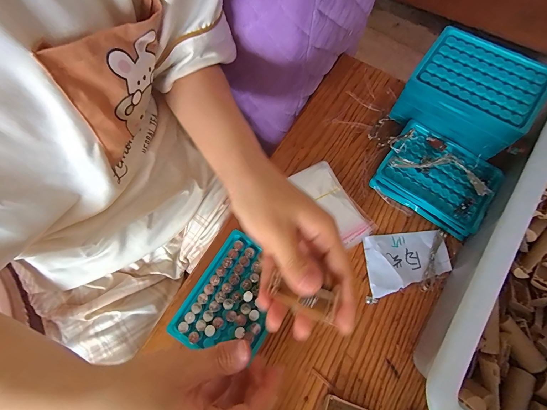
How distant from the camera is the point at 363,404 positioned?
295mm

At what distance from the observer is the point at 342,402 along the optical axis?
29.2 cm

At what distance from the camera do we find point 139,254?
34.8 cm

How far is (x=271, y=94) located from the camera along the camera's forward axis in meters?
0.36

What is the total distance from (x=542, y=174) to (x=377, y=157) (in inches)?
6.49

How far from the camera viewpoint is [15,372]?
19.0 cm

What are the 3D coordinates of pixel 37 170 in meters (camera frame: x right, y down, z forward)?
(-0.192, -0.028, 0.231)

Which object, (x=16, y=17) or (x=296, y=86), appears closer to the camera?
(x=16, y=17)

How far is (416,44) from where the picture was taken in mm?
1065

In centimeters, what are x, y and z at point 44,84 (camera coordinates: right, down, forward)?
(-14.8, -7.8, 18.3)

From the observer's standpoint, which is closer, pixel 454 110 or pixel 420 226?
pixel 454 110

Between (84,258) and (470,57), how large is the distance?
50.0 cm

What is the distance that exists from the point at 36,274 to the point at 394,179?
45.4cm

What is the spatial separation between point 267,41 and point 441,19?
1.06m

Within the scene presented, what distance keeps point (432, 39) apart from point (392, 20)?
0.17m

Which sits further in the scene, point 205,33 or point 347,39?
point 347,39

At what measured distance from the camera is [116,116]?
23.5 cm

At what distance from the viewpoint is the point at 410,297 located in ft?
1.06

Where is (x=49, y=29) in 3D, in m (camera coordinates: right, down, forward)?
(-0.137, -0.108, 0.173)

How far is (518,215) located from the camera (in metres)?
0.24

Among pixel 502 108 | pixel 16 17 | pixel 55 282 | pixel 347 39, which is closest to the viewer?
pixel 16 17

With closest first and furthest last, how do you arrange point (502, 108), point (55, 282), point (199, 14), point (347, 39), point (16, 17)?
point (16, 17), point (199, 14), point (502, 108), point (55, 282), point (347, 39)
